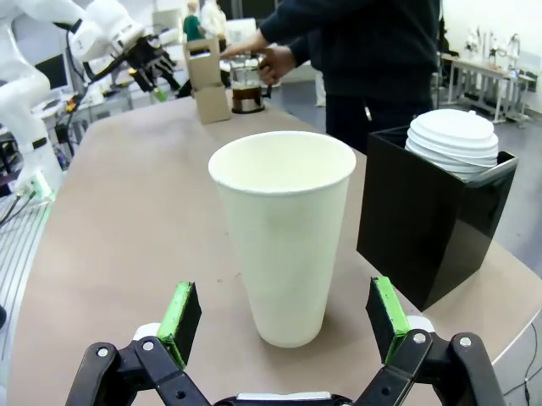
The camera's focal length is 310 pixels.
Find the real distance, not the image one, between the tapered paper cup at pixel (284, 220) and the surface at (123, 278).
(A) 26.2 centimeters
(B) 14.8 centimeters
A
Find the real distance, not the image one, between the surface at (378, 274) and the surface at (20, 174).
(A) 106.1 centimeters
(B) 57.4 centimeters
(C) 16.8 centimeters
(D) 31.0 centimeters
A
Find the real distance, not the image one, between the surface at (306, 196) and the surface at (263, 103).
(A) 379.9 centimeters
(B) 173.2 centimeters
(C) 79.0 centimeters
C
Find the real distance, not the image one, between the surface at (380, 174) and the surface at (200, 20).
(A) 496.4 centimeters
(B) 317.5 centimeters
A
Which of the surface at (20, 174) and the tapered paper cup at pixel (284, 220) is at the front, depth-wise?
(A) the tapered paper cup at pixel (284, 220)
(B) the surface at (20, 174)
A
